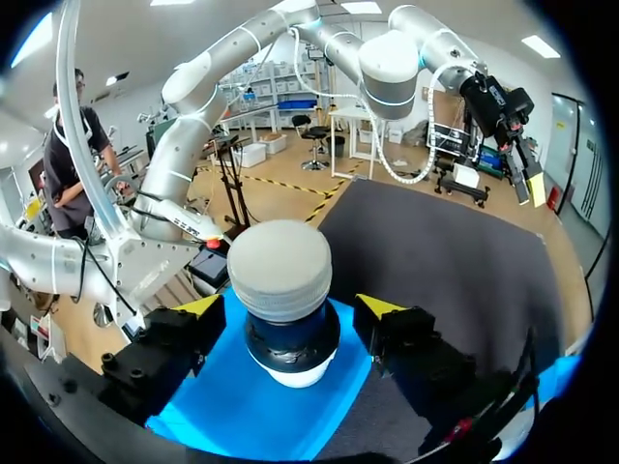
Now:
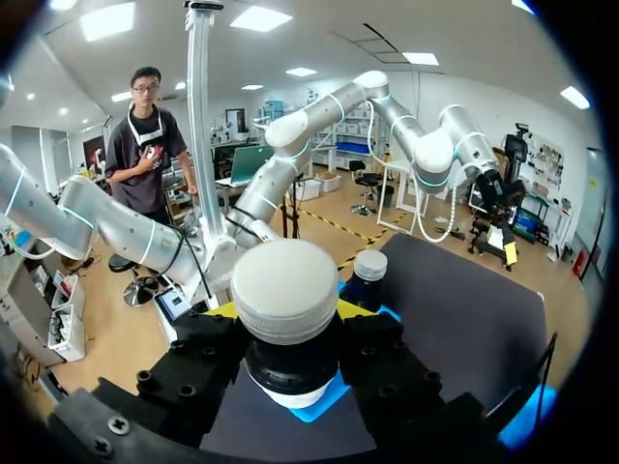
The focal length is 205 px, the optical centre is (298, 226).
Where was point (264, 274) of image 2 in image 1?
moved
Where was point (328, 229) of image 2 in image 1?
[281, 191]
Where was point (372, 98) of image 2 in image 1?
[297, 24]
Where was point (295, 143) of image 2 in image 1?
[198, 92]
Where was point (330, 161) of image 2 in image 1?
[273, 122]
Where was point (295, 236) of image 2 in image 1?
[242, 207]
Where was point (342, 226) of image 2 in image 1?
[295, 185]
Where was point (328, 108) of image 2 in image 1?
[237, 41]
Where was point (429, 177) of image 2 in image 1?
[388, 93]
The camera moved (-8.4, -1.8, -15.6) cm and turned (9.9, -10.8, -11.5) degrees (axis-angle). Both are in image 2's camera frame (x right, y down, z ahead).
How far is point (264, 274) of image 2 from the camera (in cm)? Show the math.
In image 1: it moved, so can't triangulate
Depth by eye ≈ 7.8 cm
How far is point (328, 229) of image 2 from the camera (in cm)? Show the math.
In image 1: (281, 191)
Lens distortion: small
With the camera's turn undone = (281, 191) rotated by (-9.9, 10.8, 11.5) degrees = (323, 228)
Disparity in x = 323 − 328 = -5 px, too small to triangulate
Depth by eye ≈ 223.9 cm
